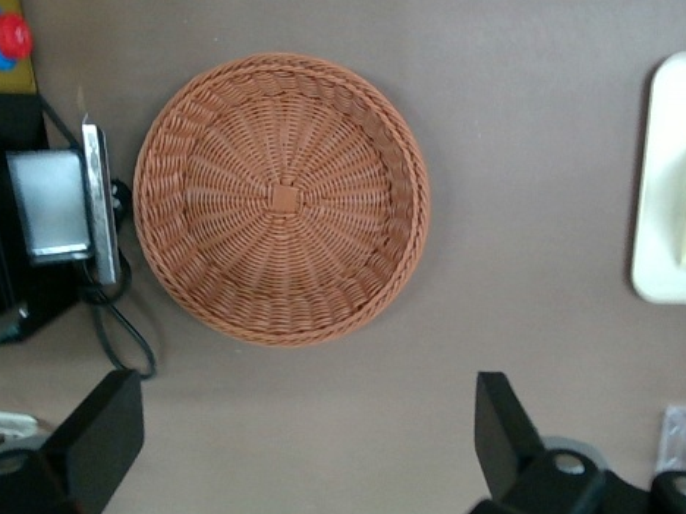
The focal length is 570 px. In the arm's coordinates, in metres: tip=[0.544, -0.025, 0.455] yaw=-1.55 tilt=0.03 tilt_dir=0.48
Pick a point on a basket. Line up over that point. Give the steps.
Basket: at (282, 189)
Going straight down, the gripper lands at: (348, 191)
Gap right in the picture ≈ -0.069 m
Gap up in the picture ≈ 0.003 m
Picture right, in the arm's axes = (cos(yaw), sin(yaw)) = (cos(-1.55), sin(-1.55)) = (0.021, -1.000)
Picture up, in the arm's axes = (-sin(yaw), cos(yaw)) = (1.000, 0.021)
Move = gap right × picture right + gap up × picture up = -0.069 × (0.021, -1.000) + 0.003 × (1.000, 0.021) = (0.002, 0.069) m
Target = tip + move = (0.544, -0.025) + (0.002, 0.069) = (0.546, 0.044) m
Distance to move = √(0.002² + 0.069²) = 0.069 m
Lined up to begin with (within 0.02 m)? 0.069 ≥ 0.02, so no
